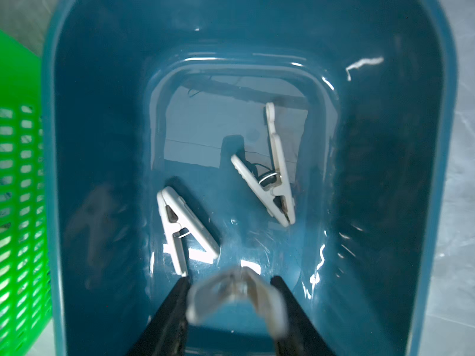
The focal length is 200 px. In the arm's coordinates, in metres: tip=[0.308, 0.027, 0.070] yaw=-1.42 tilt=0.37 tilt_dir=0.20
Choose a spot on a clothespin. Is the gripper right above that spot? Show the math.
Clothespin: pixel (277, 189)
Where the gripper would land: (233, 239)
Offset right in the image: about 0.030 m
Offset up in the image: about 0.037 m
Image right, in the arm's axes = (cos(yaw), sin(yaw)) = (cos(-1.42), sin(-1.42)) = (0.150, -0.989)
Image up, in the arm's axes = (-sin(yaw), cos(yaw)) = (0.989, 0.150)
Move = offset right * image right + offset up * image up = 0.030 * (0.150, -0.989) + 0.037 * (0.989, 0.150) = (0.041, -0.024) m
New position = tip + move = (0.308, 0.027) + (0.041, -0.024) = (0.349, 0.003) m
Length of the move = sqrt(0.041^2 + (-0.024)^2) = 0.048 m
Lined up (within 0.02 m)? 0.048 >= 0.02, so no
